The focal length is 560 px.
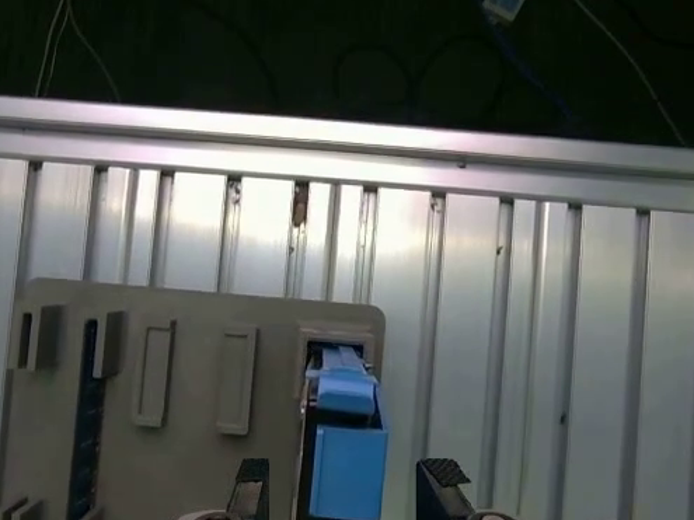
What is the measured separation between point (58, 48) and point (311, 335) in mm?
1185

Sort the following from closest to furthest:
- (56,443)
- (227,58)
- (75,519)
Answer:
(75,519), (56,443), (227,58)

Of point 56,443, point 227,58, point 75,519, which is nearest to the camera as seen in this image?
point 75,519

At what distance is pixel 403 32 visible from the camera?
118.4 cm

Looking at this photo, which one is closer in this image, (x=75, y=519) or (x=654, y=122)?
(x=75, y=519)

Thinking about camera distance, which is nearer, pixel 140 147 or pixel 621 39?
pixel 140 147

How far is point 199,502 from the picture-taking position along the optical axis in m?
0.30

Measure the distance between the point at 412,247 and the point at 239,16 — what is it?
1028mm

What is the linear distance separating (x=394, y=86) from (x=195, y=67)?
0.43 m

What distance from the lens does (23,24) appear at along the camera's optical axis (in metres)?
1.16

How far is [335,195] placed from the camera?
0.33 m

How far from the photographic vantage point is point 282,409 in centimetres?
30.9

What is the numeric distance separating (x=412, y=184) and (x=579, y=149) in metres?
0.10

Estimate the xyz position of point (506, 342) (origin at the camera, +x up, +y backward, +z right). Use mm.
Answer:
(-48, -327, 92)

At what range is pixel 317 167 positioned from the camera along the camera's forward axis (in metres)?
0.33

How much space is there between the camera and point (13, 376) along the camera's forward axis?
12.10 inches

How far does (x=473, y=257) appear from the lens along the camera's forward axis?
0.33 m

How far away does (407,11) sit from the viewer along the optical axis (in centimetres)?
118.6

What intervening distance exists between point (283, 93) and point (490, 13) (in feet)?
1.53

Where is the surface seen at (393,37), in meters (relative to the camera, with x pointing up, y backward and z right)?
(0.471, -1.183, 0.097)

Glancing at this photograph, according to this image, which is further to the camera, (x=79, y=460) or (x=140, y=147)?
(x=140, y=147)

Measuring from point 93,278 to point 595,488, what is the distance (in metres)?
0.32

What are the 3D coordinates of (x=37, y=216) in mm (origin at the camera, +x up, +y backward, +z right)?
(26, -317, -184)
